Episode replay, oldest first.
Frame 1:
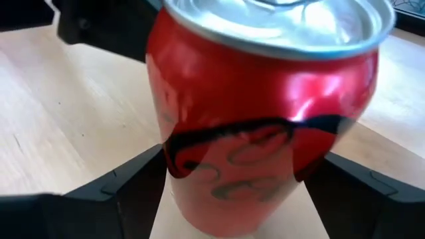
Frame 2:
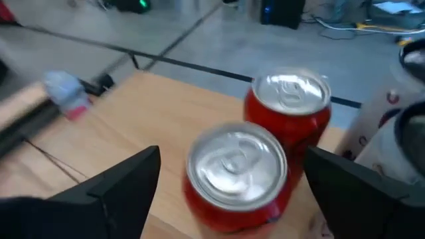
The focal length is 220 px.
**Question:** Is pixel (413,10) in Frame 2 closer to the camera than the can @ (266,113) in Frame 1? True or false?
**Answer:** False.

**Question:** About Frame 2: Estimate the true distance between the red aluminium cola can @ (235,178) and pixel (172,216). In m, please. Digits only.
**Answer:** 0.138

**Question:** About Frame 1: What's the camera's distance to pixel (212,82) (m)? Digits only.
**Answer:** 0.062

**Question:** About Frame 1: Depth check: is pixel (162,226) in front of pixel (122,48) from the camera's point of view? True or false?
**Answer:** False.

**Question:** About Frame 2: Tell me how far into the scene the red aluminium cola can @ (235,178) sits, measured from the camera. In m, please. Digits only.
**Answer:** 0.114

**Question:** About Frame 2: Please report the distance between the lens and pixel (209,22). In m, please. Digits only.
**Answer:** 2.711

